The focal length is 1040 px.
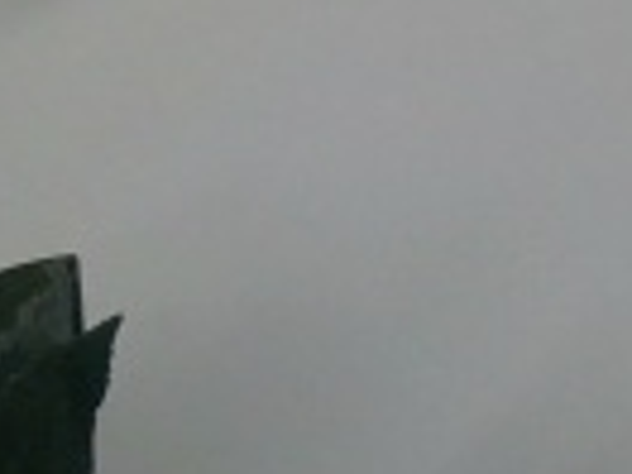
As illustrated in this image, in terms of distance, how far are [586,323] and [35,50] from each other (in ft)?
0.424

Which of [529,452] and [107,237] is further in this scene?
[107,237]

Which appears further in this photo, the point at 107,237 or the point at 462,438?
the point at 107,237

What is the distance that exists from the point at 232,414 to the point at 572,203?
0.265 ft

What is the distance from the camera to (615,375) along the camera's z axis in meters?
0.179

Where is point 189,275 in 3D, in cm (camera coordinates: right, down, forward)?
(-2.3, 0.7, 19.0)

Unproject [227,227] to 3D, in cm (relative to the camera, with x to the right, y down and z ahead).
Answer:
(-1.6, -0.2, 19.7)

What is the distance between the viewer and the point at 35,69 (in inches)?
8.78

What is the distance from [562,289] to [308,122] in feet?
0.206

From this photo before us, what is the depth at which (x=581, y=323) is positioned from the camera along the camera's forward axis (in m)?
0.186

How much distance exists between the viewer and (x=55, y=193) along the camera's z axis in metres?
0.201

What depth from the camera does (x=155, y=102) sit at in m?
0.217

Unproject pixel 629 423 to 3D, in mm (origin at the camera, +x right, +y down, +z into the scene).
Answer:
(53, 32, 173)

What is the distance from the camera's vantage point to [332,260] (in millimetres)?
193

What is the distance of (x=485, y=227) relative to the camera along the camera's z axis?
199 millimetres

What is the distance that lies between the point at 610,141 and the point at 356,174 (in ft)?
0.179

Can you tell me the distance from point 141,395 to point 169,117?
6.6cm

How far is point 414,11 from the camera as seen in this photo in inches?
9.42

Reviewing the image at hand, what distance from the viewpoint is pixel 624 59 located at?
23.2cm

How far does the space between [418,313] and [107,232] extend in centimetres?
6.0
